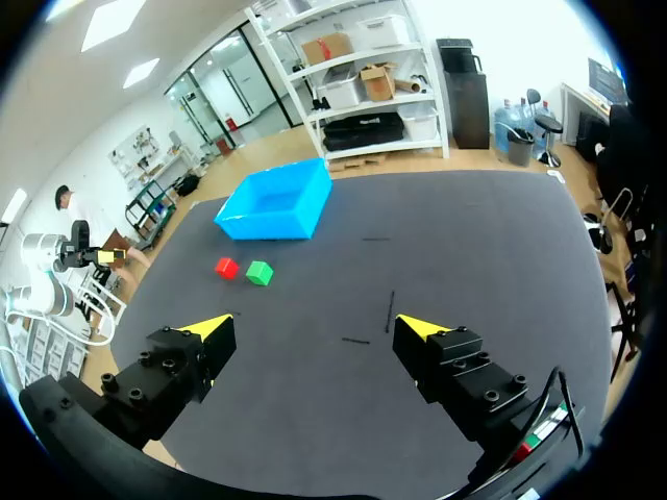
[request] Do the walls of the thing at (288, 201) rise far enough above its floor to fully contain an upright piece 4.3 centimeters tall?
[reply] Yep.
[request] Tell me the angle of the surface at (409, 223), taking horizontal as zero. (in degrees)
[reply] 0°.
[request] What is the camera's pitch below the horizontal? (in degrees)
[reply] 46°.
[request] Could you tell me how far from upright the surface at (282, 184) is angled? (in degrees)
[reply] 6°.
